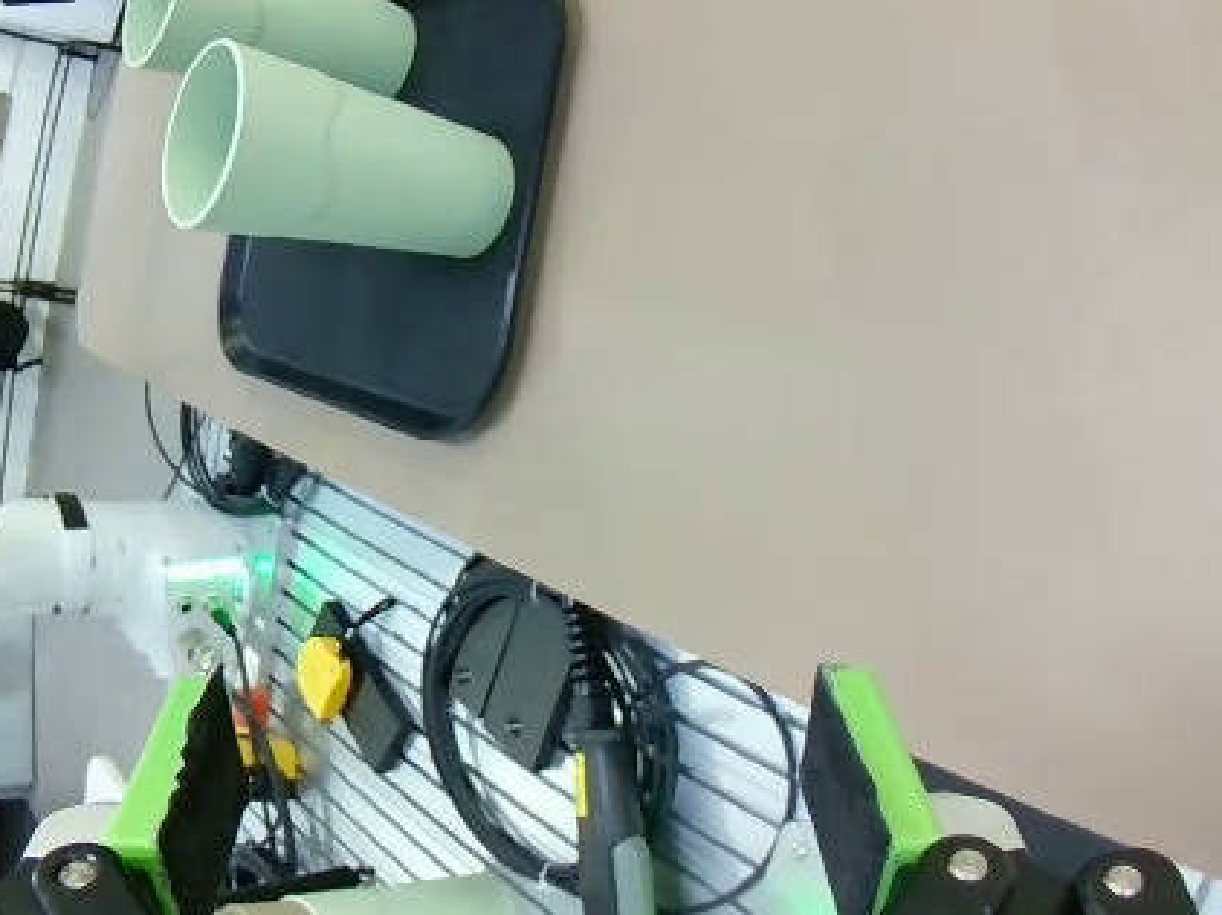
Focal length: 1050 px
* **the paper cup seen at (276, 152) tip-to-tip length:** 6.7in
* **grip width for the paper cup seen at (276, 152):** 2.8in
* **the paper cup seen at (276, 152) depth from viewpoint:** 17.0in
